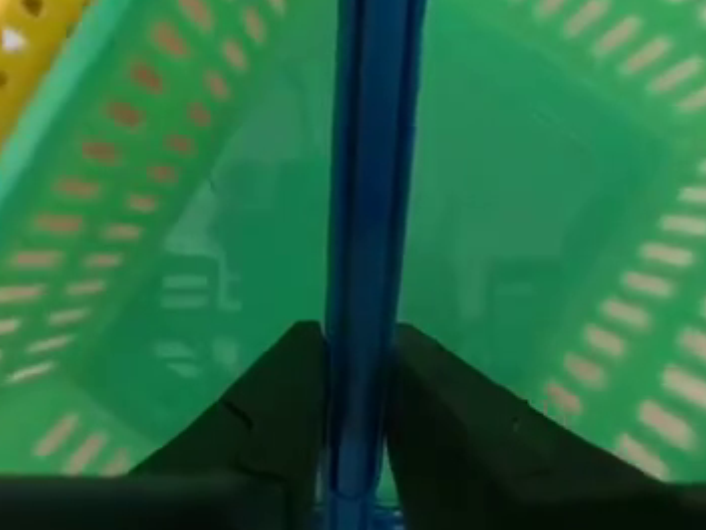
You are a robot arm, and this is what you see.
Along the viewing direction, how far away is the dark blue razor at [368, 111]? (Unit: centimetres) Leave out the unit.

7.7

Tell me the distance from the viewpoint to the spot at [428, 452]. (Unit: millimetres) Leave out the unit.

80

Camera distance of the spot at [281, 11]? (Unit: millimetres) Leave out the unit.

133

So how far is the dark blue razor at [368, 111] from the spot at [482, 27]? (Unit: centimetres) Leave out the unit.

7.5

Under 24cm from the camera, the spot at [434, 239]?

yes

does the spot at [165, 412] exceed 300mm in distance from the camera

no

